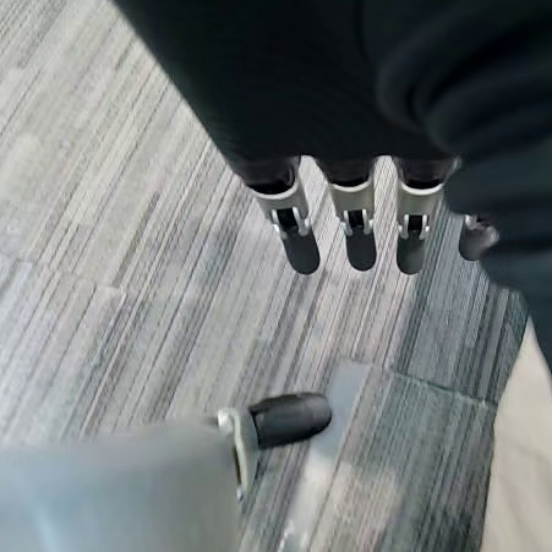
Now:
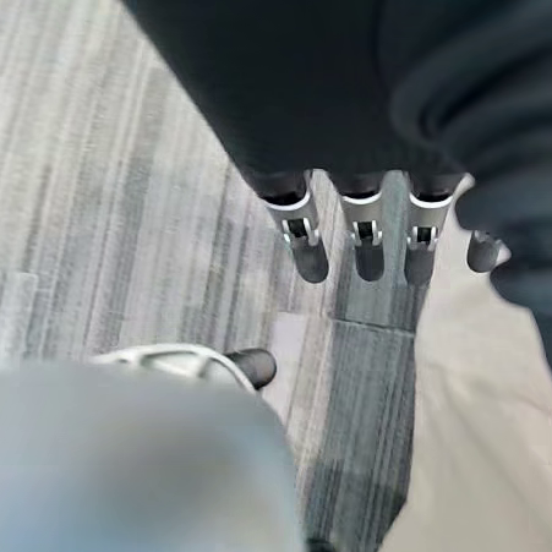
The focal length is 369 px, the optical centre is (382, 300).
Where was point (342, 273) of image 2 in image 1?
[409, 328]
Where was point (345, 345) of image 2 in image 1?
[403, 402]
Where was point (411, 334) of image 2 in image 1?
[473, 401]
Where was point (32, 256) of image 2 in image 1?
[125, 273]
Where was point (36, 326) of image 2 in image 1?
[112, 340]
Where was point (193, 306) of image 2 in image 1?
[263, 341]
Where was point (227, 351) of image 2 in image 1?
[285, 392]
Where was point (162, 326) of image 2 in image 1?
[230, 356]
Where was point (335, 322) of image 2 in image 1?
[396, 376]
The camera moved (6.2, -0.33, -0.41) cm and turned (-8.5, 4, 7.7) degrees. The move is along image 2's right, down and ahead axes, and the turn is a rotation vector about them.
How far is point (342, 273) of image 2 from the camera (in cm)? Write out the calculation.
Same point in image 1: (409, 328)
Lens distortion: small
Corrected for the turn = (409, 328) rotated by (8.5, -4, -7.7) degrees = (383, 271)
Disparity in x = 383 - 342 = 41 px
Pixels from centre = 383 - 382 = 1 px
Depth = (focal length · move right - pixels from centre · move ahead) / disparity = (369 · 6.2 - 1 · (-0.41)) / 41 = (2287.8 - (-0.41)) / 41 = 2288.21 / 41 = 55.8 cm
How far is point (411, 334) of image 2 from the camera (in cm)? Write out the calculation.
Same point in image 1: (473, 401)
Lens distortion: small
Corrected for the turn = (473, 401) rotated by (8.5, -4, -7.7) degrees = (453, 332)
Disparity in x = 453 - 411 = 42 px
Pixels from centre = 453 - 382 = 71 px
Depth = (focal length · move right - pixels from centre · move ahead) / disparity = (369 · 6.2 - 71 · (-0.41)) / 42 = (2287.8 - (-29.11)) / 42 = 2316.91 / 42 = 55.2 cm
